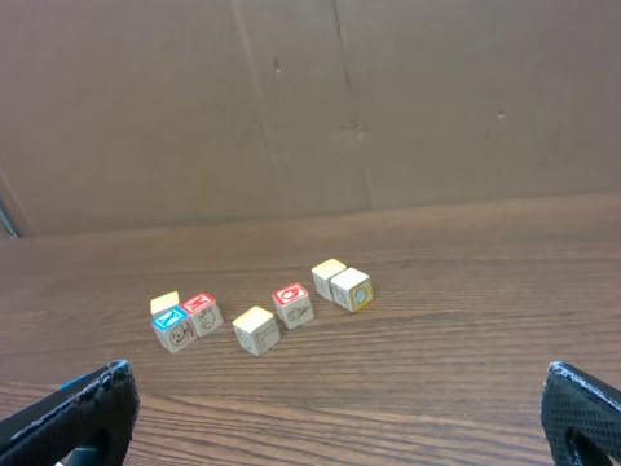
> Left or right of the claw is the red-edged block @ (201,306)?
For the red-edged block @ (201,306), it's left.
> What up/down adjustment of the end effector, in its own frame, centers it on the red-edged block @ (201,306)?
The gripper should go 184mm down.
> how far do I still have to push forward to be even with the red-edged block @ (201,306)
Around 296mm to go.
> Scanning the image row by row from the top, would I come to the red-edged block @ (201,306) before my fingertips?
Yes.
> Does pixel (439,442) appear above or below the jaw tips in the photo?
Pixel (439,442) appears below the jaw tips in the photo.
